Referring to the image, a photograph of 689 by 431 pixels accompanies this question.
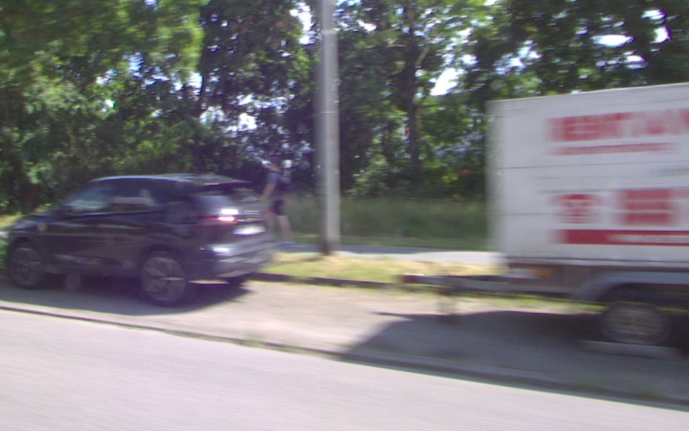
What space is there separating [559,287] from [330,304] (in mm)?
2906

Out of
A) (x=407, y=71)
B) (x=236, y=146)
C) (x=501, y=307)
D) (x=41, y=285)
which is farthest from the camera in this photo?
(x=236, y=146)

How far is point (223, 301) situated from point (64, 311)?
2057 millimetres

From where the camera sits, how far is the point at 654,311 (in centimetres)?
625

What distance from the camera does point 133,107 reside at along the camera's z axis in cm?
3151

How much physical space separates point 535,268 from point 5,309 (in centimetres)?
645

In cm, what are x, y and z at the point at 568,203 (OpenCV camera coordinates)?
(208, -11, 667)

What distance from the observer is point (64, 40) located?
1264 cm

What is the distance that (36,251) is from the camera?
30.4ft

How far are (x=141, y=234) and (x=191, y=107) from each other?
66.2 ft

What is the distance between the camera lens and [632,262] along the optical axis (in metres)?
6.52

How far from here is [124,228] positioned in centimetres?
859

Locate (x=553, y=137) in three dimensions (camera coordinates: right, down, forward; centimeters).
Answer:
(195, -72, 665)

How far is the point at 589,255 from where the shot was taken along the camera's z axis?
21.8 feet

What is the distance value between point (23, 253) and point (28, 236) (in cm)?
32

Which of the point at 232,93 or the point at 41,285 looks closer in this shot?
the point at 41,285

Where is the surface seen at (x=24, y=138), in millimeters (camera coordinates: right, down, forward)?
(-10964, -2522, 21414)

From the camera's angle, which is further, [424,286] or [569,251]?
[424,286]

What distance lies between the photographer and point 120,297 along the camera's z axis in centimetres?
908

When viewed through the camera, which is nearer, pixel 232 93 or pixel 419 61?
pixel 419 61

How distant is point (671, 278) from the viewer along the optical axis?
20.6ft

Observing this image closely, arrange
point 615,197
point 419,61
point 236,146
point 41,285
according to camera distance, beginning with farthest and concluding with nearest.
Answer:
point 236,146
point 419,61
point 41,285
point 615,197

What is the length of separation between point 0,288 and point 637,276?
8.43m
